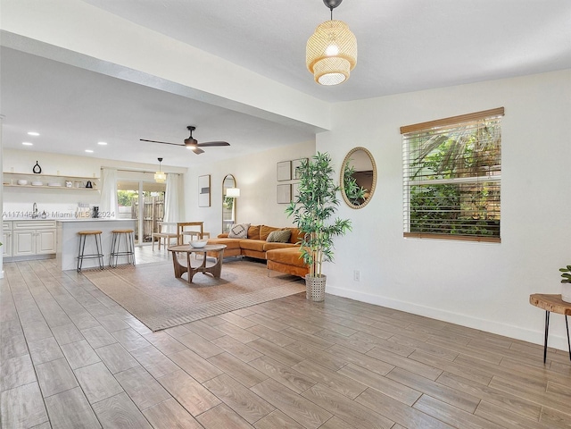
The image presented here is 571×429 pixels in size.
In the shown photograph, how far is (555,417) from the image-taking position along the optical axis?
167 cm

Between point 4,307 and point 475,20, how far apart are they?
17.9 ft

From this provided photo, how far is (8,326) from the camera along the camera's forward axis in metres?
2.91

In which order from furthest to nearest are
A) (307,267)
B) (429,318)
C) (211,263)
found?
(211,263), (307,267), (429,318)

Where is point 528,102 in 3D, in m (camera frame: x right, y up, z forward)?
(2.22, 1.02, 2.67)

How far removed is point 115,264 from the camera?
6160 millimetres

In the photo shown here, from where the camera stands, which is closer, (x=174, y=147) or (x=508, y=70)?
(x=508, y=70)

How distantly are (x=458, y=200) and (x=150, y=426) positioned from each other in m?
3.23

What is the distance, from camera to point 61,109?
4.22 metres

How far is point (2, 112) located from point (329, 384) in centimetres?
577

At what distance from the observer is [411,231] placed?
3.42 metres

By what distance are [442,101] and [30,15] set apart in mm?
3559

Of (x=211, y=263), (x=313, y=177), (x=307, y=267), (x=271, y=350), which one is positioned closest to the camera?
(x=271, y=350)

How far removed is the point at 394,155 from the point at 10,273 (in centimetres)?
685

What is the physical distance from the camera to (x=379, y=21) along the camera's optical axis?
2.11m

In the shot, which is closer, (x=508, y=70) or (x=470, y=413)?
(x=470, y=413)

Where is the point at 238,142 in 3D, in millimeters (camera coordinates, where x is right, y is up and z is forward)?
(-1040, 1594, 6480)

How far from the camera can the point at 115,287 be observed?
4430 millimetres

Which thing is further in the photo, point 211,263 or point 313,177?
point 211,263

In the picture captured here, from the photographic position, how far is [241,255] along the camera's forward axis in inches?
264

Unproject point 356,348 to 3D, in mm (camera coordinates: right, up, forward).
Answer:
(610, -1147, 2512)

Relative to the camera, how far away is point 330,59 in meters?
1.75

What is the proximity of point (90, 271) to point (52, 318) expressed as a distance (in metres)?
2.69
